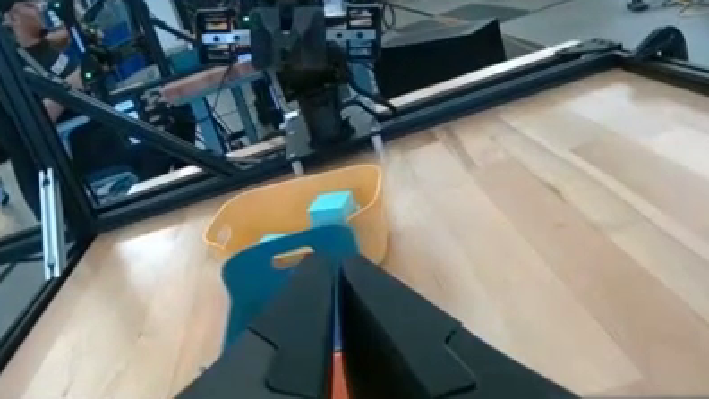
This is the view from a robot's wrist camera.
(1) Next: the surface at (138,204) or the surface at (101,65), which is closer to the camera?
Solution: surface at (138,204)
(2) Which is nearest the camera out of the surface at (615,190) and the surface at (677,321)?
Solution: surface at (677,321)
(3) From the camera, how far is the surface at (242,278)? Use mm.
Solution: 437
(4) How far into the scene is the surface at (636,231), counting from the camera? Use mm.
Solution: 427
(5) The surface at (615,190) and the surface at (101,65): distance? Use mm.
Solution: 1955
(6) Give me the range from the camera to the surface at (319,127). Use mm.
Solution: 744
